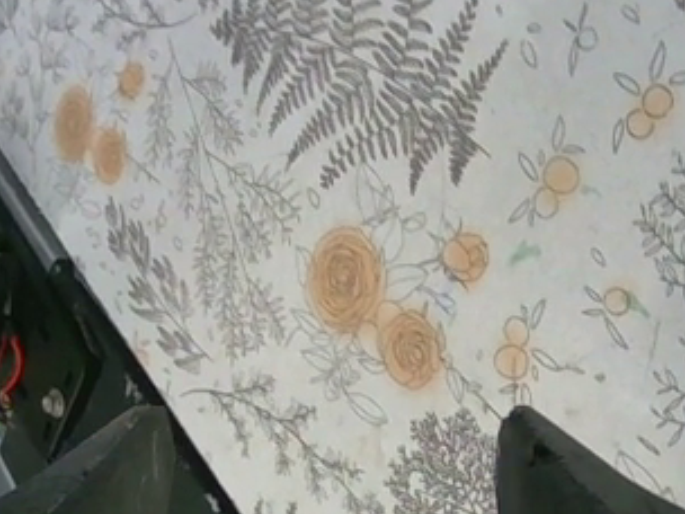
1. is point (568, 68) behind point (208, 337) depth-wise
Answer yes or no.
no
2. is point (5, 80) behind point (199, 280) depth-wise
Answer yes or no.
yes
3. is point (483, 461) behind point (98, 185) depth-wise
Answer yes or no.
no
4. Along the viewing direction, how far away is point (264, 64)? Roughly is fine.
40 cm
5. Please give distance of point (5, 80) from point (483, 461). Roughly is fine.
39 cm
